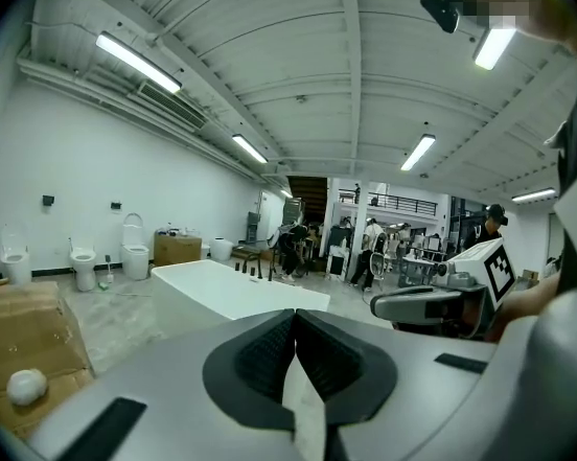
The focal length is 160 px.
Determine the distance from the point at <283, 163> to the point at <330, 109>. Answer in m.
I get 1.756 m.
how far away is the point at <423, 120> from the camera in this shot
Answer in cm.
It's 147.6 cm away.
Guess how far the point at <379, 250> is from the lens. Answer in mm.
I'd estimate 2623 mm.
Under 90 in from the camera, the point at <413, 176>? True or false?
False
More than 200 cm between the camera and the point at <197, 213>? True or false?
True
